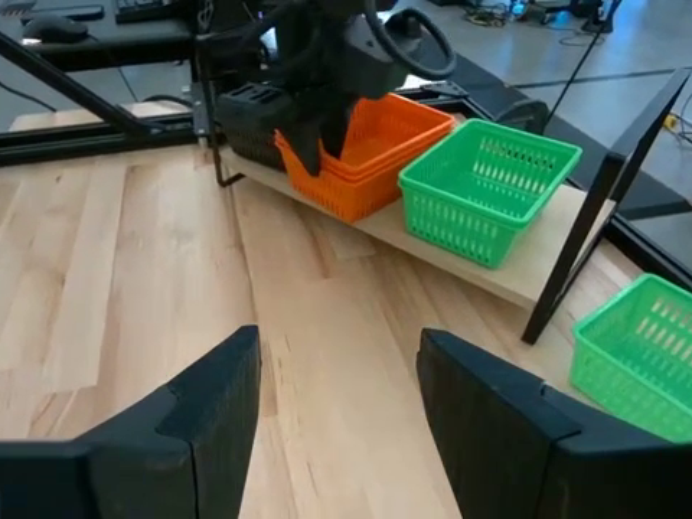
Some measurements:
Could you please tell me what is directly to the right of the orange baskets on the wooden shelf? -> Green plastic baskets
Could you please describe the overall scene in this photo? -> A gripper with two dark fingers is held over a light wooden tabletop, and another dark robotic gripper or arm is visible near the top. Several plastic baskets in different colours sit on and around a low wooden shelf with a dark frame. Behind the table there is a grey floor with some cables and equipment.
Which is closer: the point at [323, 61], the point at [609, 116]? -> the point at [323, 61]
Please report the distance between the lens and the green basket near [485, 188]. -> approximately 20 in
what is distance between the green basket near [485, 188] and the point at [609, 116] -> approximately 115 in
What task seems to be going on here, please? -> A robot arm seems to be handling the baskets on the shelf, perhaps sorting or stacking them by colour.
